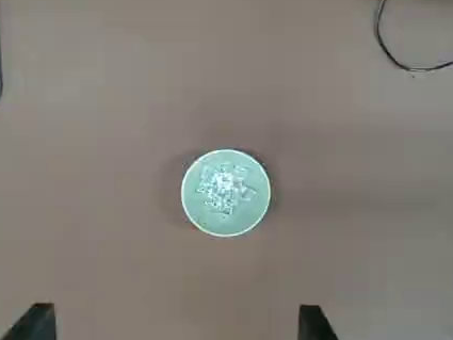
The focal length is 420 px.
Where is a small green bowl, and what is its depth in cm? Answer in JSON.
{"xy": [226, 184], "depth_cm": 57.4}
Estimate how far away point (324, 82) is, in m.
0.586
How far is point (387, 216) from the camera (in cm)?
61.8
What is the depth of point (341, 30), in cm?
57.3
